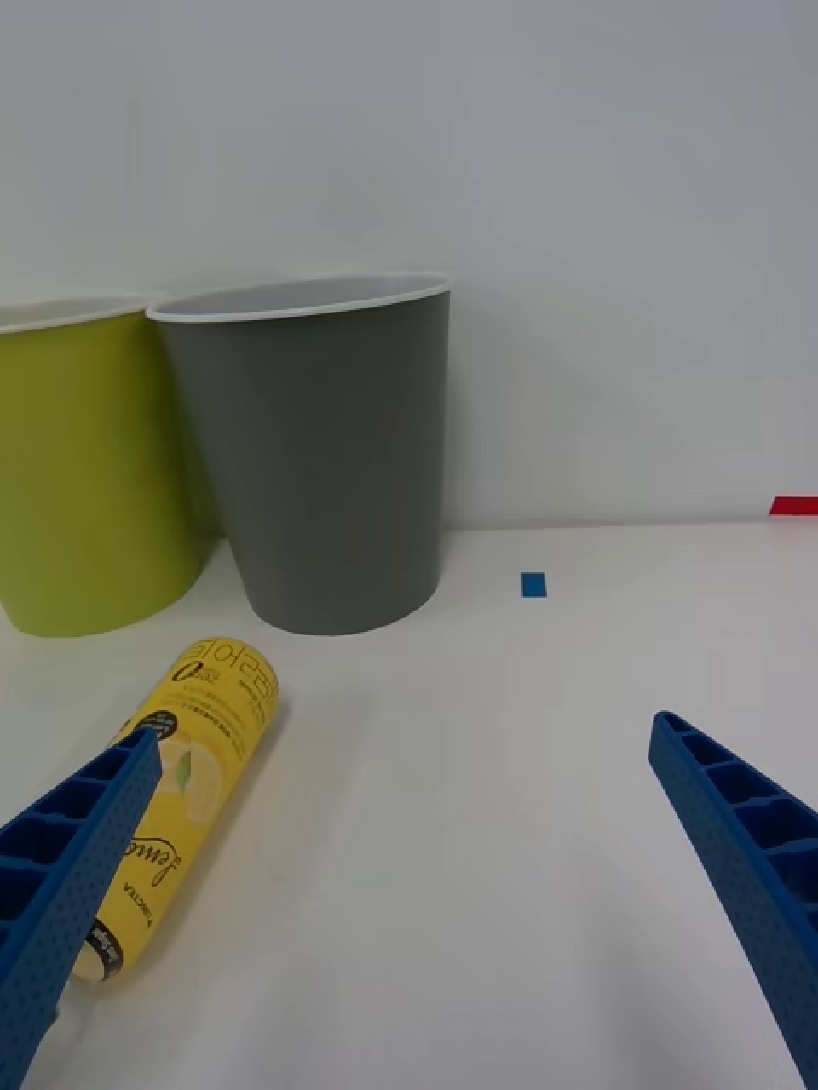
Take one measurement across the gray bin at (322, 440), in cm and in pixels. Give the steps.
Physical size: about 28.3 cm
Edge pixels: (298, 281), (331, 634)
Size in the image = sqrt((331 - 298)^2 + (634 - 281)^2) = 355 px
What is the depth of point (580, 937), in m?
0.277
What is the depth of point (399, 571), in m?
0.482
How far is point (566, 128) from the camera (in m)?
0.482
